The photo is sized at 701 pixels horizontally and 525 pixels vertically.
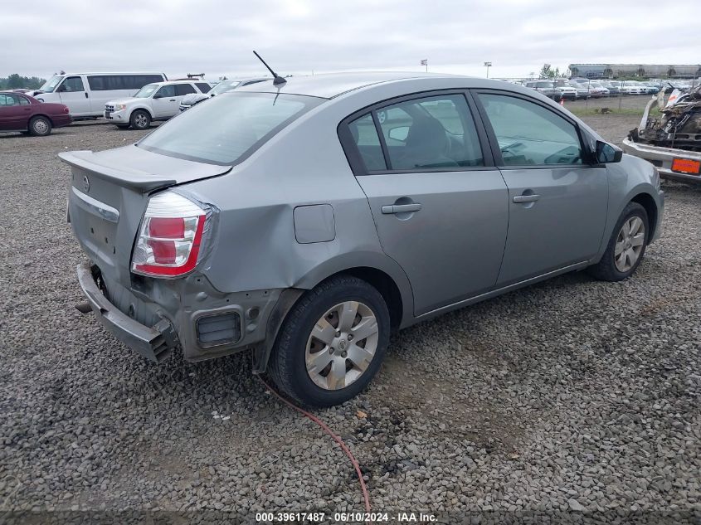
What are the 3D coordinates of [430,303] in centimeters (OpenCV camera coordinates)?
(47, 24, 340)

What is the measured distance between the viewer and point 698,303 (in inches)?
168

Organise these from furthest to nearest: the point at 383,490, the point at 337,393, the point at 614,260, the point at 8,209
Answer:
the point at 8,209 > the point at 614,260 > the point at 337,393 > the point at 383,490

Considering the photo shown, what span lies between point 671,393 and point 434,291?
142 cm

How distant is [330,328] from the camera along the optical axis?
2918 mm

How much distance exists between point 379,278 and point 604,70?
78.9 metres

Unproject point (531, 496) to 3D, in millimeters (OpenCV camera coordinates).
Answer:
(784, 1015, 2475)

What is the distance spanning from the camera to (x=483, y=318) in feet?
13.5

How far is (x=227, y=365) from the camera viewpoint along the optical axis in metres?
3.49

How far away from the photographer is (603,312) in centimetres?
418

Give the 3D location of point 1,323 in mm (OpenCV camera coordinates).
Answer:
(-2494, 432, 4074)

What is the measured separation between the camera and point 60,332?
3938mm

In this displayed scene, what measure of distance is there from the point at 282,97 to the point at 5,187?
27.0 feet

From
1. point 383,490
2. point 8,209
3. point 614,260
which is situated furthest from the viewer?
point 8,209

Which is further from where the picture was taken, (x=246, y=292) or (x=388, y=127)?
(x=388, y=127)

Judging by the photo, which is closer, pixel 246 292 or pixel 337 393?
pixel 246 292

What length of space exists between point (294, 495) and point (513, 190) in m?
2.22

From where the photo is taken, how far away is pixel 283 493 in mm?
2494

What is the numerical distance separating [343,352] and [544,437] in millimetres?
1092

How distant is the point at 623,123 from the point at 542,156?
60.6 feet

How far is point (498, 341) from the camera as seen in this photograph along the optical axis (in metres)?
3.80

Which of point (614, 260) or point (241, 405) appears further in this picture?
point (614, 260)

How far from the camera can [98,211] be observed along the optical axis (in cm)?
290
